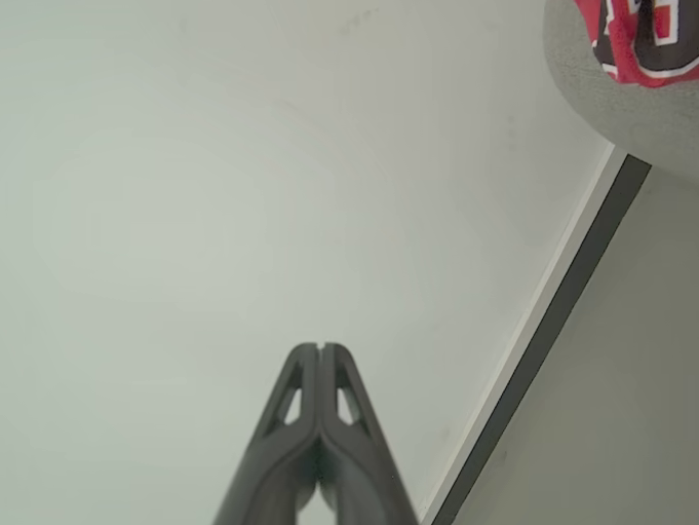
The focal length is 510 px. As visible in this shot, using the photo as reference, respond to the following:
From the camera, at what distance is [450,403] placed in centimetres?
82.0

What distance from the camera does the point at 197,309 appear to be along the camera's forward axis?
2.299 feet

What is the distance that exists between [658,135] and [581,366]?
1.650ft

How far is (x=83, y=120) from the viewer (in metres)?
0.589

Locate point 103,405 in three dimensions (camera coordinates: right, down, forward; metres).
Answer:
(-0.388, 0.222, 0.747)

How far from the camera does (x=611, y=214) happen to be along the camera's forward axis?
2.329 ft

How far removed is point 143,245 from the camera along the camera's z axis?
25.82 inches

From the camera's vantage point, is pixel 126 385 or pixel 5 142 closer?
pixel 5 142

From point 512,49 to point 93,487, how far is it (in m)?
0.918

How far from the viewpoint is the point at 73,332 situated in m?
0.694

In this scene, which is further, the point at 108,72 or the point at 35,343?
the point at 35,343

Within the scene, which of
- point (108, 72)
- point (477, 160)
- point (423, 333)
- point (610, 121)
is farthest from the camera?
point (423, 333)

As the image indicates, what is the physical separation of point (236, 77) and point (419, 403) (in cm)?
54.8

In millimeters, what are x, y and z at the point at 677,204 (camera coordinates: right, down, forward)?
(401, -70, 637)

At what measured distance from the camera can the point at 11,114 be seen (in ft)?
1.890

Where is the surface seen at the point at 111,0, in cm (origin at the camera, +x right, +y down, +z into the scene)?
(-25.2, -27.5, 54.7)

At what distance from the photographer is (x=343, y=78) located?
606 millimetres

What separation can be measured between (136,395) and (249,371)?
18.3 cm

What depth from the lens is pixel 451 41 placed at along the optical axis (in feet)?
1.986

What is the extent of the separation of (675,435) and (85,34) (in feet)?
2.583

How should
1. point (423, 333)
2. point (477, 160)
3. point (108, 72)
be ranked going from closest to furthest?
point (108, 72), point (477, 160), point (423, 333)

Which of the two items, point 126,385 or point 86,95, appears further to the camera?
point 126,385

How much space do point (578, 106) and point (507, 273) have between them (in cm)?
38.2
